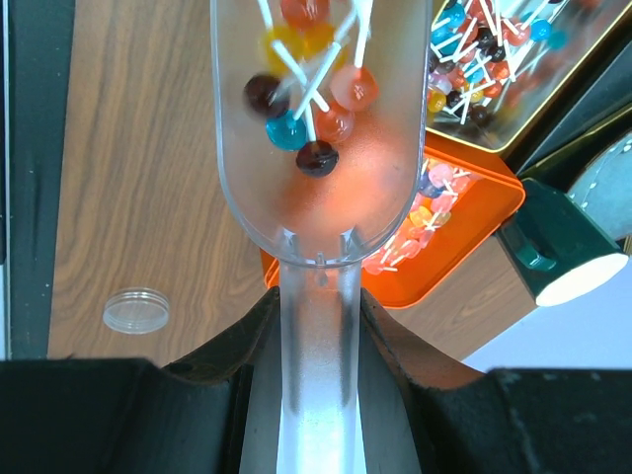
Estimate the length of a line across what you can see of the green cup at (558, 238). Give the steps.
Actual size ≈ 8.2 cm
Edge pixels: (521, 276), (584, 212)
Apparent size = √((584 − 521)² + (276 − 212)²) = 90 px
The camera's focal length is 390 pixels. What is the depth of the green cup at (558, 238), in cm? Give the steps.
Distance from the camera = focal length × actual size / apparent size = 390 × 8.2 / 90 = 35.5 cm
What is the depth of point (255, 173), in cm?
10.8
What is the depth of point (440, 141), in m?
0.29
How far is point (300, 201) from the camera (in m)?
0.11
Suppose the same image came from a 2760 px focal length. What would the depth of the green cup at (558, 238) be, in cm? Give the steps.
Distance from the camera = focal length × actual size / apparent size = 2760 × 8.2 / 90 = 251.5 cm
